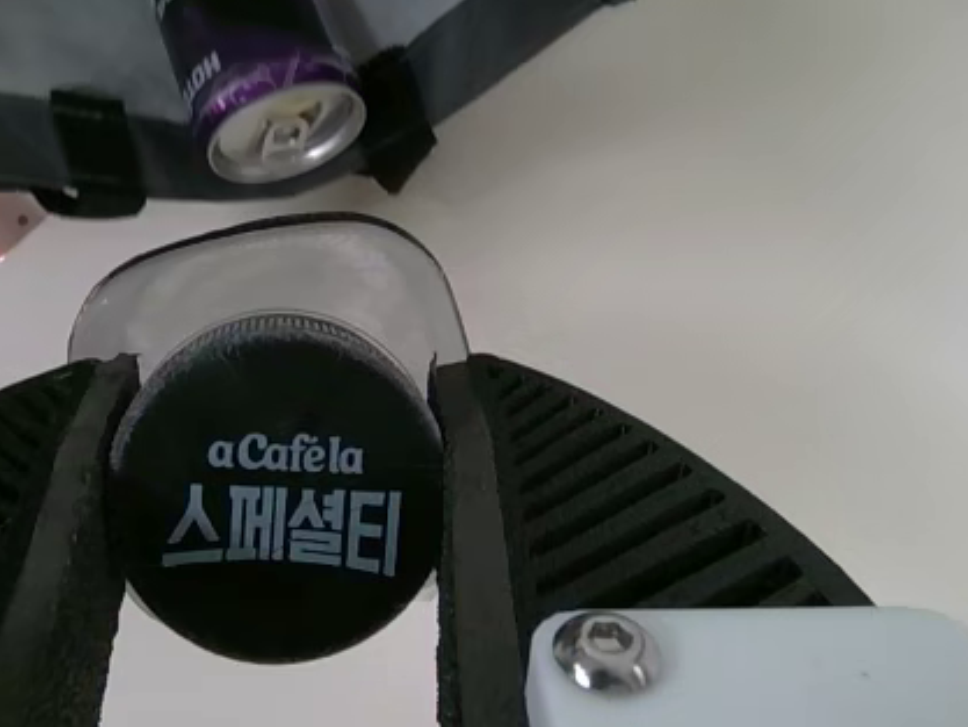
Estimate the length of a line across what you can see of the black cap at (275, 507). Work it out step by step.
True size ≈ 3.8 cm
Edge pixels: (275, 314), (275, 660)
Size in the image = 660 - 314 = 346 px
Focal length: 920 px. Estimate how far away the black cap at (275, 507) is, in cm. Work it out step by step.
Depth = focal length × true size / size in the image = 920 × 3.8 / 346 = 10.1 cm
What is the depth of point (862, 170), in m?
0.350
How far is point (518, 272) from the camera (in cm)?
34.5
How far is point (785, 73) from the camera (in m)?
0.354
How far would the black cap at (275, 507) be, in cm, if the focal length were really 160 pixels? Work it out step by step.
Depth = focal length × true size / size in the image = 160 × 3.8 / 346 = 1.8 cm
